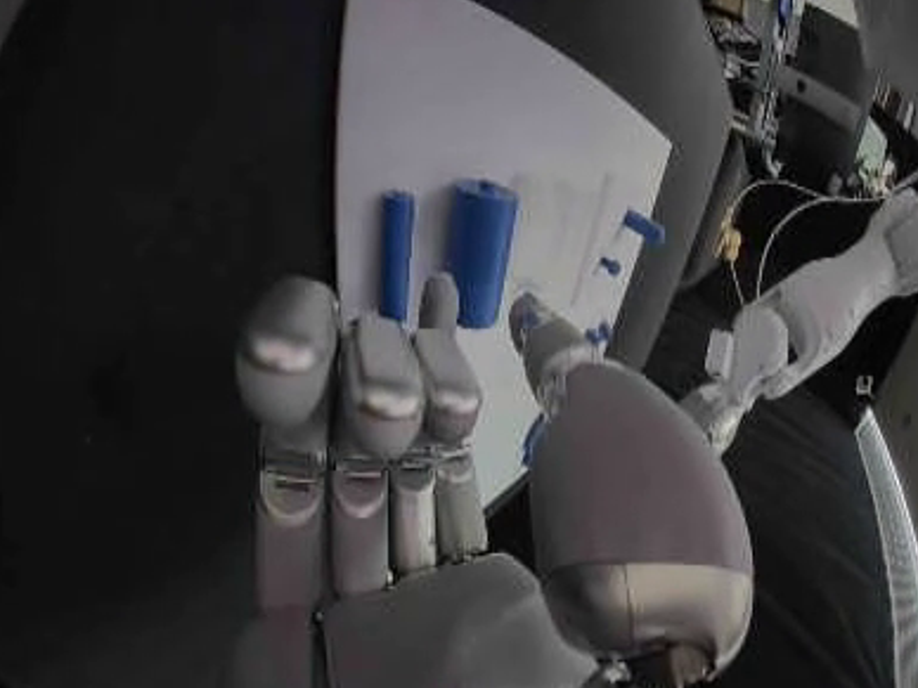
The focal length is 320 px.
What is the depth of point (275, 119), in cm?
8.7
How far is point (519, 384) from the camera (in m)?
0.29
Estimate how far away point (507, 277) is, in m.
0.21
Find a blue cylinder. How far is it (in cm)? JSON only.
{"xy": [483, 211], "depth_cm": 13.4}
